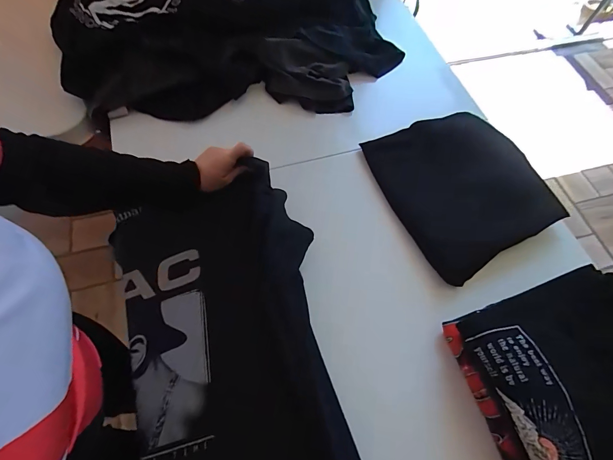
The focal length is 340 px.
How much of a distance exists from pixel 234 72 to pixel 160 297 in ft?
1.47

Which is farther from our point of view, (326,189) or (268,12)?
(268,12)

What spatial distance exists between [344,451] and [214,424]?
0.18 meters

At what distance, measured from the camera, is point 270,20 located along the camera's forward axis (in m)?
0.71

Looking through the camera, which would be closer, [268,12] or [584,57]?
[268,12]

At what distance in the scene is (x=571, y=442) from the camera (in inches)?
15.07

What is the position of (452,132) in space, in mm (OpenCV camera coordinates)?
(275, -183, 637)

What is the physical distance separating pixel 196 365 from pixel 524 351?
43.1 centimetres

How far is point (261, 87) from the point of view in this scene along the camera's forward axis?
28.60 inches

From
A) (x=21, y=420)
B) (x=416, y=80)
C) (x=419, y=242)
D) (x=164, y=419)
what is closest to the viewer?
(x=21, y=420)

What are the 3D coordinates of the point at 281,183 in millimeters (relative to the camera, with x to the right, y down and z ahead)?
(-46, -85, 618)

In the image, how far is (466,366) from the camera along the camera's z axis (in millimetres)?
473

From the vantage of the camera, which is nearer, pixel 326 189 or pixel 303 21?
pixel 326 189

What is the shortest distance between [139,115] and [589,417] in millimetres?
849

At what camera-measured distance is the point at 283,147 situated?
67.2 cm

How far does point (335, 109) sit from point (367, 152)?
13.7cm

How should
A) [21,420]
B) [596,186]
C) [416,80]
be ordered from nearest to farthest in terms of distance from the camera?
1. [21,420]
2. [416,80]
3. [596,186]

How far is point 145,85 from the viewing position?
2.271 feet

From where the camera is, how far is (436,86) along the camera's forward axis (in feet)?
2.68

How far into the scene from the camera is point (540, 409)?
1.287 ft

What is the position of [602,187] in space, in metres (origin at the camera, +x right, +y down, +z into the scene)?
(1.410, -0.201, 1.609)

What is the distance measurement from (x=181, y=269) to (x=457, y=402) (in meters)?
0.45

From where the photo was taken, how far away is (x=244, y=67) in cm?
67.1
